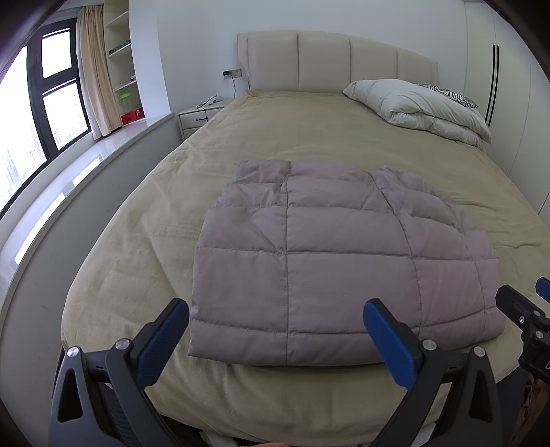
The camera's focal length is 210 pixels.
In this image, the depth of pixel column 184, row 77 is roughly 1.393 m.
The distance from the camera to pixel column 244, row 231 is 0.251 m.
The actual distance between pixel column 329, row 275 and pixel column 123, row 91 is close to 2.381 m.
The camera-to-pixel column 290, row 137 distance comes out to 0.641 m.
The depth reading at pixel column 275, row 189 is 0.307 m.
